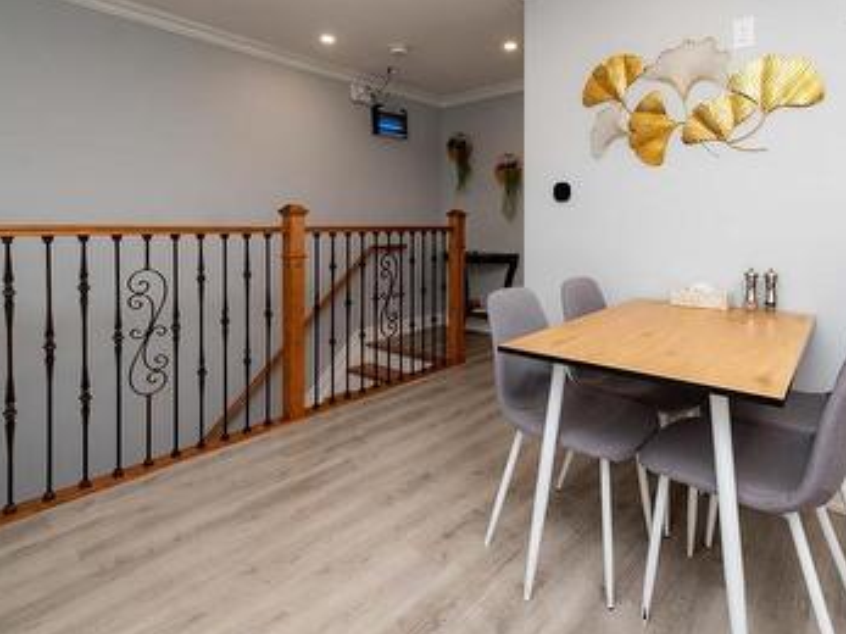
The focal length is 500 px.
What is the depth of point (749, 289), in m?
2.166
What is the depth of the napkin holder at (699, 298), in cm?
222.1
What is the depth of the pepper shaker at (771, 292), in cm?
211.7
